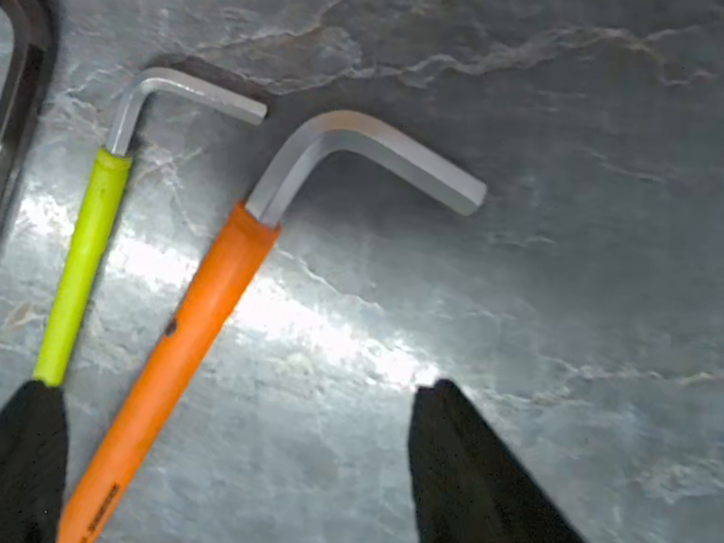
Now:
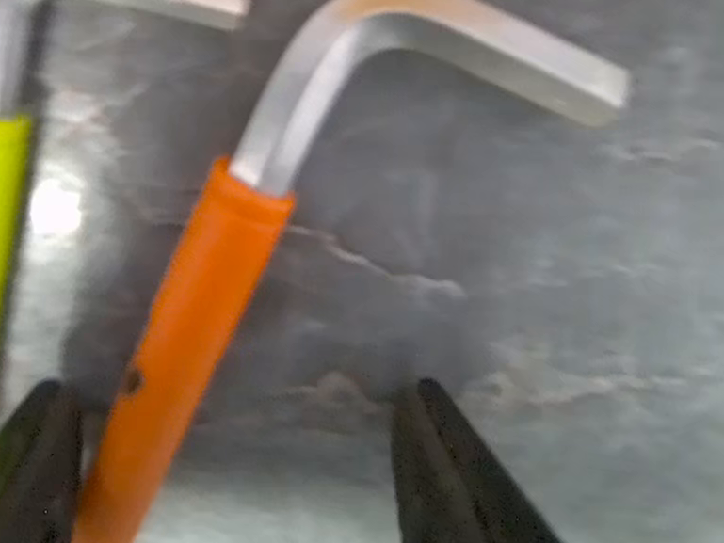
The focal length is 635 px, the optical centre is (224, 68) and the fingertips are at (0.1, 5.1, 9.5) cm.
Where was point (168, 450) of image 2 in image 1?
[184, 382]
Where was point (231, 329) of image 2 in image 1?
[233, 309]
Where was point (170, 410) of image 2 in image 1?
[189, 355]
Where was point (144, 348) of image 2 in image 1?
[179, 310]
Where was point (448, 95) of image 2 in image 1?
[382, 184]
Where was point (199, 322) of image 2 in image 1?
[214, 300]
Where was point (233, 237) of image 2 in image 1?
[241, 250]
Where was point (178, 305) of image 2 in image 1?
[203, 287]
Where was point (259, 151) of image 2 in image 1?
[262, 200]
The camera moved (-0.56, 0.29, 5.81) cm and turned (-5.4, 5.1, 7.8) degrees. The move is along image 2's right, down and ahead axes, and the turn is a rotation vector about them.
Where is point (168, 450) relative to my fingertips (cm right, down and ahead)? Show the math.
Match in image 1: (184, 382)
Lens distortion: small
With the camera's turn undone = (184, 382) rotated by (5.4, -5.1, -7.8) degrees = (167, 319)
Parallax in y = 319 - 450 = -131 px
Pixels from centre = 319 - 68 = 251 px
Depth = (focal length * move down - pixels from centre * move ahead) / parallax = (635 * 0.29 - 251 * 5.81) / (-131) = (184.15 - 1458.31) / (-131) = -1274.16 / (-131) = 9.7 cm
Right of the camera ≈ -0.9 cm
Down from the camera ≈ 5.5 cm
Offset = (right, down, depth) - fingertips = (-0.9, 5.5, 9.7) - (0.1, 5.1, 9.5) = (-1.0, 0.4, 0.2) cm
Between the fingers? yes
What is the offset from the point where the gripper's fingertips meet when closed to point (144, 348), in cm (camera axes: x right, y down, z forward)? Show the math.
Match in image 1: (179, 310)
Lens distortion: small
With the camera's turn undone = (179, 310) rotated by (5.4, -5.1, -7.8) degrees = (153, 253)
Parallax in y = 253 - 348 = -95 px
Pixels from centre = 253 - 68 = 185 px
Depth = (focal length * move down - pixels from centre * move ahead) / parallax = (635 * 0.29 - 185 * 5.81) / (-95) = (184.15 - 1074.85) / (-95) = -890.7 / (-95) = 9.4 cm
Right of the camera ≈ -1.2 cm
Down from the camera ≈ 3.9 cm
Offset = (right, down, depth) - fingertips = (-1.2, 3.9, 9.4) - (0.1, 5.1, 9.5) = (-1.3, -1.2, -0.1) cm
Between the fingers? maybe
